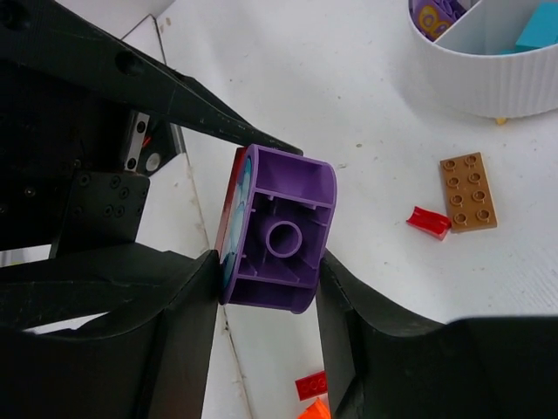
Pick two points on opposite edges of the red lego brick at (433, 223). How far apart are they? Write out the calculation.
Real span: about 3.2 cm
Edges: (413, 213), (448, 230)
Span in pixels = sqrt((448 - 413)^2 + (230 - 213)^2) = 39 px
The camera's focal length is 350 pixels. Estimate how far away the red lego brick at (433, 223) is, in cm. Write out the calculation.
Distance = focal length * real span / span in pixels = 350 * 3.2 / 39 = 28.7 cm
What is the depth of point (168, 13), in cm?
66.3
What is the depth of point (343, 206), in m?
0.338
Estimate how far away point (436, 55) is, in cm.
24.3
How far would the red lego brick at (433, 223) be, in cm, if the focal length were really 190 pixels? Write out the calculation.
Distance = focal length * real span / span in pixels = 190 * 3.2 / 39 = 15.6 cm
